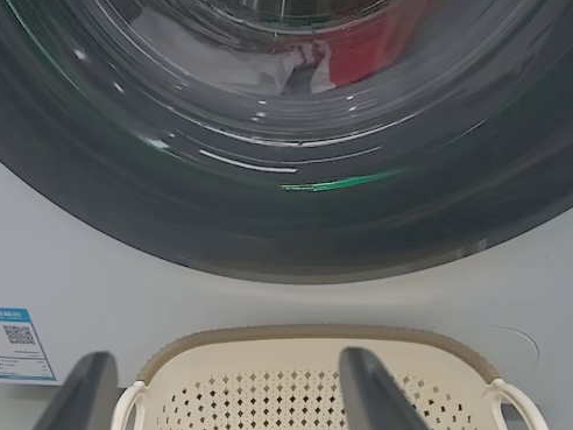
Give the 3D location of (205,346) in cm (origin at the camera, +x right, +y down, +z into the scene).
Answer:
(-6.2, 10.3, 43.4)

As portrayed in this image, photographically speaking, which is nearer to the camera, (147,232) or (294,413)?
(147,232)

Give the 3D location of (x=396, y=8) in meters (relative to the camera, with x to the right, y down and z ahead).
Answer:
(0.063, -0.119, 0.361)

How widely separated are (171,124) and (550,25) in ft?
0.664

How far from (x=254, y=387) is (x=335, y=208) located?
0.635 ft

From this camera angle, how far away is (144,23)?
0.350 m

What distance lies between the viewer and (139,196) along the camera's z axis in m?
0.338

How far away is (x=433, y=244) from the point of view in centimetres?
35.6

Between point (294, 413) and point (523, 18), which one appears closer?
point (523, 18)

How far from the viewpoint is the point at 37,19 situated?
30.5 cm

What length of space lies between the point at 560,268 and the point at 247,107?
254 mm

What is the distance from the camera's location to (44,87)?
1.011 ft

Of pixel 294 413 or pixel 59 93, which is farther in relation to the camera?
pixel 294 413

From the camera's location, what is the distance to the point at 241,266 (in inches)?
14.61

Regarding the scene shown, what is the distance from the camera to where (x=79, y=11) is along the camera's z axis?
1.067 ft

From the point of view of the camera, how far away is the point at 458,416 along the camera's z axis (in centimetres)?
39.4

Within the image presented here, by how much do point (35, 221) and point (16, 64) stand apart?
0.127 meters

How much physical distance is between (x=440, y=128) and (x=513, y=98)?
1.50 inches

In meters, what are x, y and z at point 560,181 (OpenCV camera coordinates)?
(0.150, -0.017, 0.335)

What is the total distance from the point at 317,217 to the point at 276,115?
0.220 feet

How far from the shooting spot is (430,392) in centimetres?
41.3
